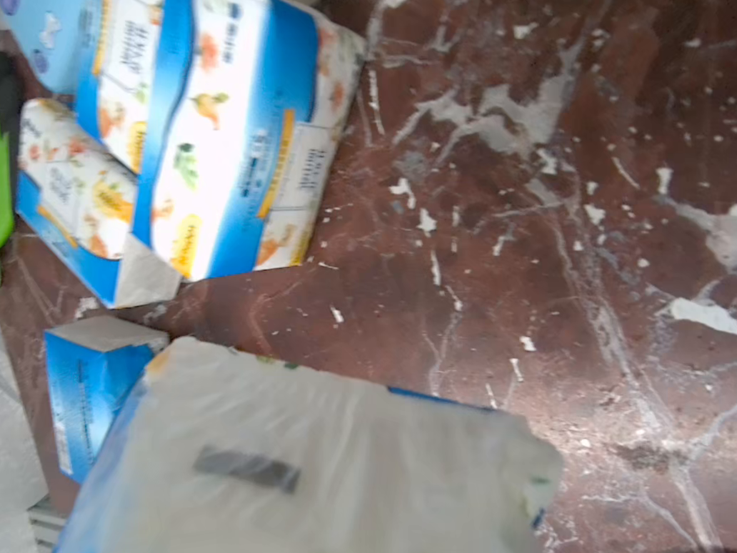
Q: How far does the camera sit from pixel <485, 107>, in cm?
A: 26.2 centimetres
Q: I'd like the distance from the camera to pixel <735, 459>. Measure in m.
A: 0.231 metres
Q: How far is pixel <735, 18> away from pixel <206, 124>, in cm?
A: 22.3 centimetres
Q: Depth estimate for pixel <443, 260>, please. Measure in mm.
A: 283 millimetres
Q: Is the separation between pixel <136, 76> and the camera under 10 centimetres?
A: no
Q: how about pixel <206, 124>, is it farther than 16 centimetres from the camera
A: yes
